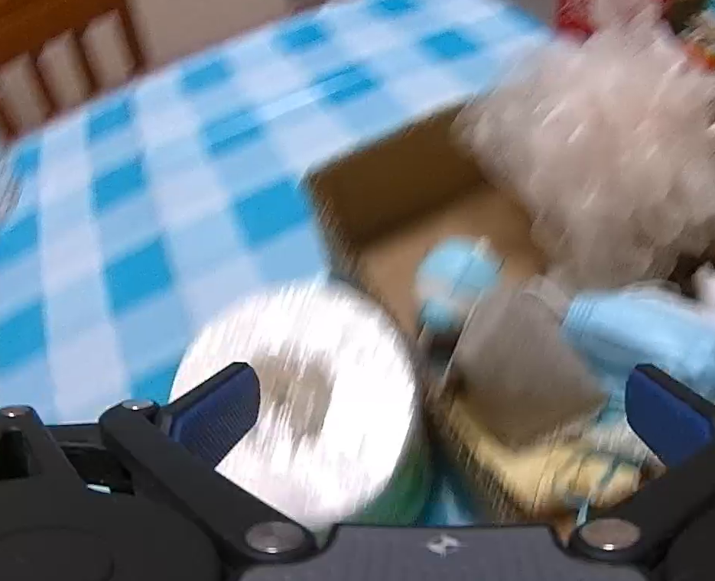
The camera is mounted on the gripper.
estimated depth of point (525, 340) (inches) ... 10
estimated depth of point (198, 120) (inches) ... 19
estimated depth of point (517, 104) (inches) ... 11
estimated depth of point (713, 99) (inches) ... 10
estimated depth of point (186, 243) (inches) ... 16
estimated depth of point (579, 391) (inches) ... 9
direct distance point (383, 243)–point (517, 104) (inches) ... 5
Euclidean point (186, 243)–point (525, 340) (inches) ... 10
